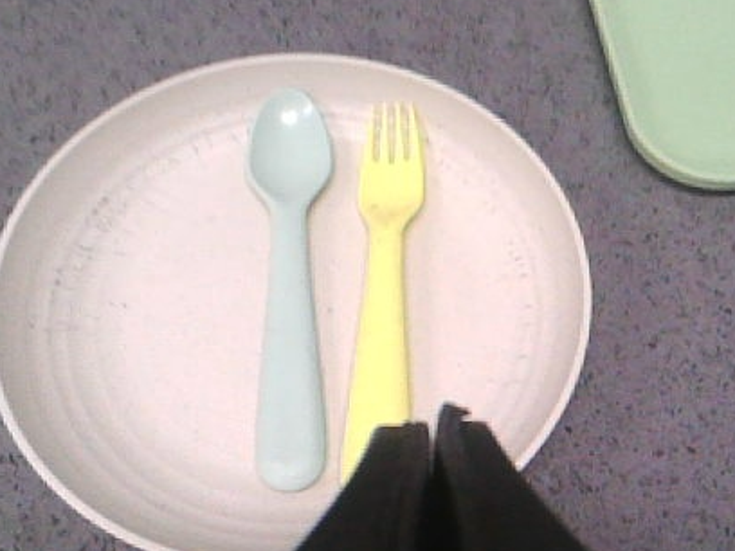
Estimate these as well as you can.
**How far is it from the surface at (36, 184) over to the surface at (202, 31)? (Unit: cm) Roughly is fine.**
approx. 11 cm

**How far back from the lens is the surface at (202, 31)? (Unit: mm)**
approx. 391 mm

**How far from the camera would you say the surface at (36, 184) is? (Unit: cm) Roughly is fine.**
approx. 32 cm

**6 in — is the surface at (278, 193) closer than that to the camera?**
no

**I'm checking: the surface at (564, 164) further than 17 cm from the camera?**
yes

